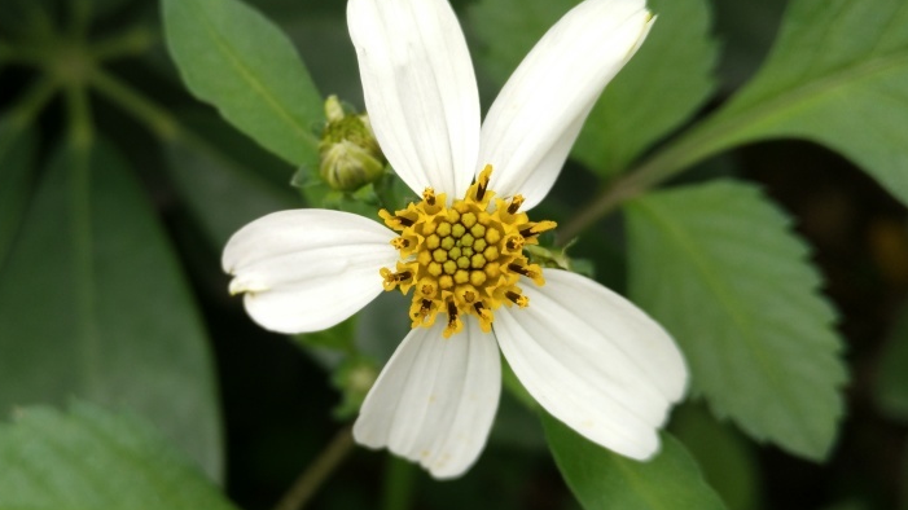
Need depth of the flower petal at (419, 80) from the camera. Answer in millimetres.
99 millimetres
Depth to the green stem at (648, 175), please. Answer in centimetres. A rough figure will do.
12 centimetres
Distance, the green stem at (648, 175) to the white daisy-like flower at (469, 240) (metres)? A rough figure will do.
0.02 metres
